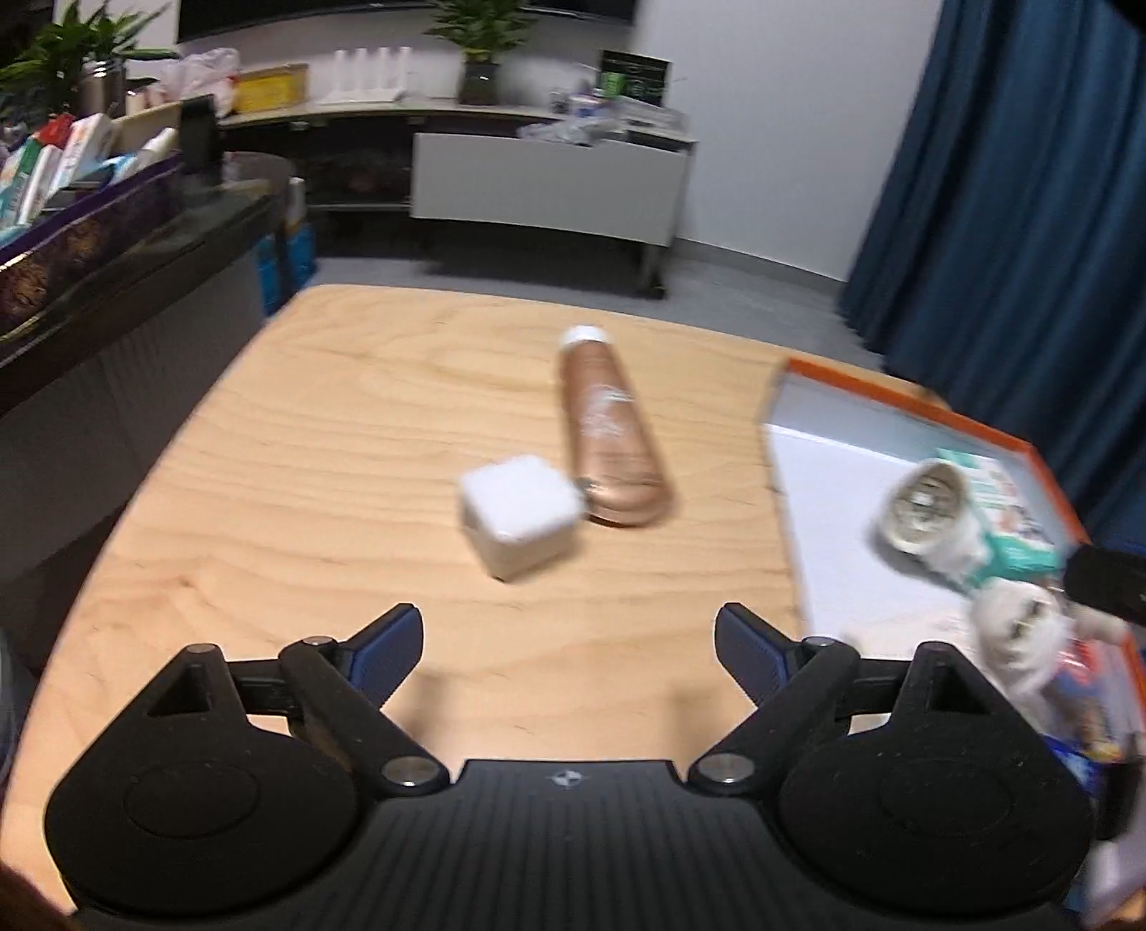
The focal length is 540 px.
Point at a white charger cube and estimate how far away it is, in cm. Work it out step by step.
Location: (517, 515)
Edges: (467, 539), (574, 485)
Size in pixels = sqrt((574 - 467)**2 + (539 - 485)**2) = 120 px
Real size ~ 4.8 cm
Distance = focal length * real size / size in pixels = 540 * 4.8 / 120 = 21.6 cm
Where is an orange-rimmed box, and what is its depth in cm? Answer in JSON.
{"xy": [921, 407], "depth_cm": 29.3}
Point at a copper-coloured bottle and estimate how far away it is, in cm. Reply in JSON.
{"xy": [612, 430], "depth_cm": 25.7}
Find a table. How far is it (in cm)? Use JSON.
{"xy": [301, 458], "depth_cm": 23.8}
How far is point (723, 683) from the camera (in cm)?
19.1
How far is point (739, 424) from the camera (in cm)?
31.6
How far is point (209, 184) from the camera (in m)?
0.408
